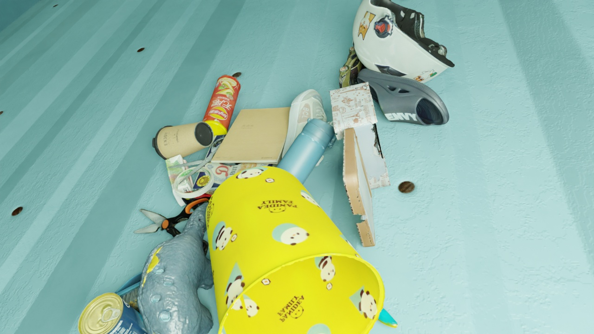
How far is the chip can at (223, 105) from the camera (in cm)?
112.9
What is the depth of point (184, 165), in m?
0.93
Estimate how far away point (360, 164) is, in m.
0.72
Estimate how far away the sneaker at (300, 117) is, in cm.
94.5
